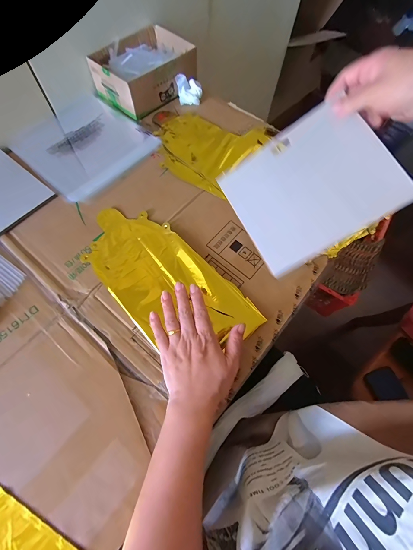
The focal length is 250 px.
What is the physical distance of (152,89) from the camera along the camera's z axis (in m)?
0.500

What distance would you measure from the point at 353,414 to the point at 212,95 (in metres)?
1.567

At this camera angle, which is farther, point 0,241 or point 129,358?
point 0,241

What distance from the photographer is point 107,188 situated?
446 millimetres

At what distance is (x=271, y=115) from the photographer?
1.239m

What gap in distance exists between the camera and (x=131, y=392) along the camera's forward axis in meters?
0.327

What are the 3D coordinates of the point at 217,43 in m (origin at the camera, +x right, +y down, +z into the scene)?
(0.052, -1.086, 1.185)

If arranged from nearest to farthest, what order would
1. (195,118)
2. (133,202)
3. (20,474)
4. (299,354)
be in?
1. (20,474)
2. (133,202)
3. (195,118)
4. (299,354)

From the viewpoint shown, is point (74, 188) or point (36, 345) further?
point (74, 188)

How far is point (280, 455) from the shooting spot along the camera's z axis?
32.6cm

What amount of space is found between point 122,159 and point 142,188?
1.035ft

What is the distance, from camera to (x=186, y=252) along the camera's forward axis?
396mm

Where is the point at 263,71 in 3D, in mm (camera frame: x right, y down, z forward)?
(288, -1022, 1271)

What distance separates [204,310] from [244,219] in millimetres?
170

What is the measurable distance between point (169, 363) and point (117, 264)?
0.551 feet

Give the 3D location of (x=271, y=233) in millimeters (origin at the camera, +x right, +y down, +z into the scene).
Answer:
(106, -67, 411)

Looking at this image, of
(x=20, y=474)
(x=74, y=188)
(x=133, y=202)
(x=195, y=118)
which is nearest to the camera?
(x=20, y=474)

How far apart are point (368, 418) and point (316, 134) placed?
350mm

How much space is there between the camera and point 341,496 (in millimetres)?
197

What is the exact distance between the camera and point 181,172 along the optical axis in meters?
0.468

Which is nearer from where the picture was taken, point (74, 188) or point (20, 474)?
point (20, 474)

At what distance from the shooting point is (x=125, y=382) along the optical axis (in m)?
0.331

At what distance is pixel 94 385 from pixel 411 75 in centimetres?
50.3
